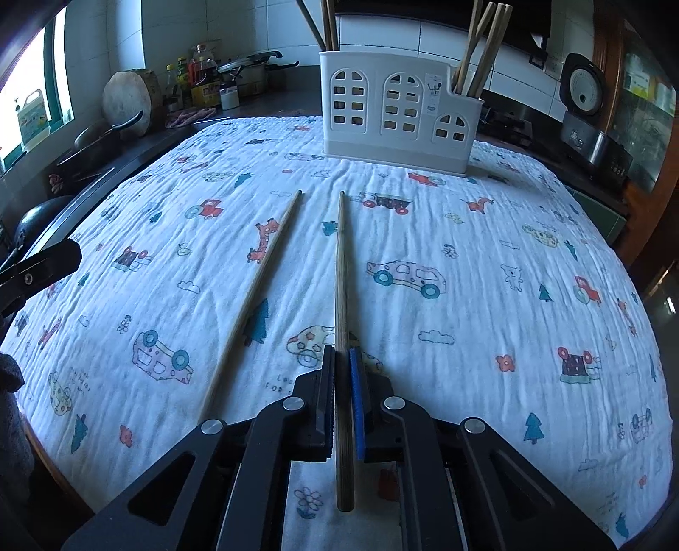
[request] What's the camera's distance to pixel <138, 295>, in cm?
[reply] Approximately 15.8 cm.
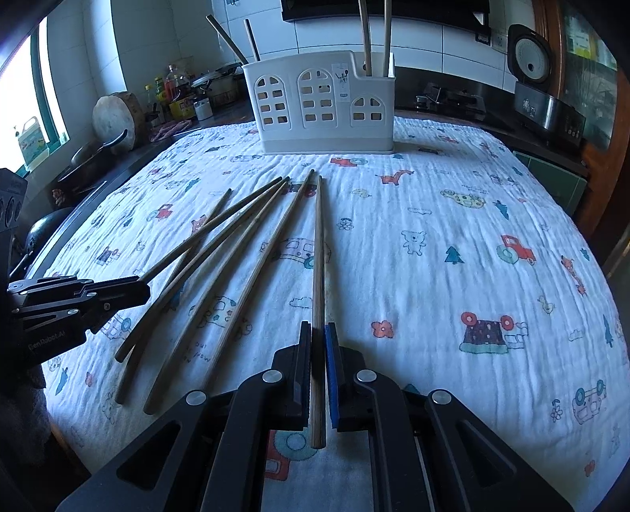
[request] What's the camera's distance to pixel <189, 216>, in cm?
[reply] Approximately 24.0 cm.
